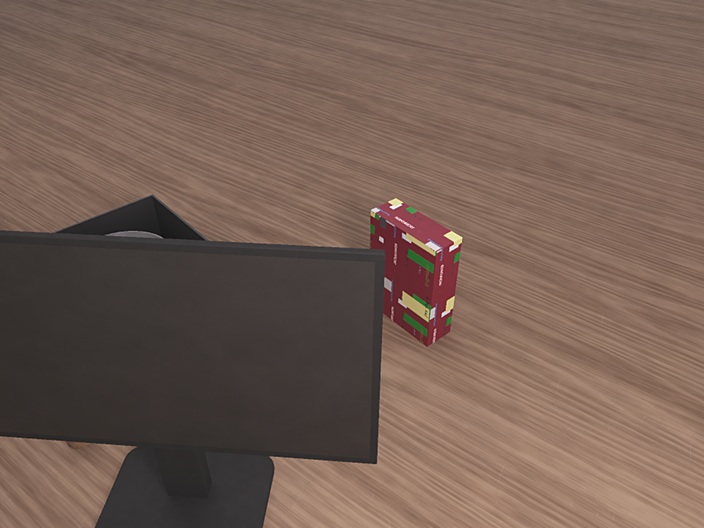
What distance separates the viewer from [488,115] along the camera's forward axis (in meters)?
1.85

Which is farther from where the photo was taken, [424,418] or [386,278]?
[386,278]

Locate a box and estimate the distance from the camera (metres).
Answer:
[416, 269], 1.028 metres

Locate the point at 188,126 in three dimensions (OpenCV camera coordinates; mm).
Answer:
(-468, -394, 1795)

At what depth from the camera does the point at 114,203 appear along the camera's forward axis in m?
1.47

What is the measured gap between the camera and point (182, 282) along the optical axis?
60.5 cm

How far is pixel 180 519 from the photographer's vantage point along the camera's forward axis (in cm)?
83.3

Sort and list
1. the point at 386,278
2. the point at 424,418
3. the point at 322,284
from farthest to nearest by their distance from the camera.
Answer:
the point at 386,278 → the point at 424,418 → the point at 322,284

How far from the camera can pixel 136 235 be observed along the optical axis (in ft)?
4.01

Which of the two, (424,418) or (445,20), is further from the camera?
(445,20)

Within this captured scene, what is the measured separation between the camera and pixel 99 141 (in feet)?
5.64

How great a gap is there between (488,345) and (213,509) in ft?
1.75

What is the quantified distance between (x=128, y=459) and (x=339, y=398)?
40.1 cm

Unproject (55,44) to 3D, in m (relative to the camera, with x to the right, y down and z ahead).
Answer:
(-1.114, -0.825, 2.350)

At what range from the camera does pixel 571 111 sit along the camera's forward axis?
1870 millimetres

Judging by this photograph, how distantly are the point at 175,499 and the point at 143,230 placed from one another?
61.9cm

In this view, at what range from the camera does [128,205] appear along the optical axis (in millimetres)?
1245

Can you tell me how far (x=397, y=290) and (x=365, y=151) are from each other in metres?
0.67
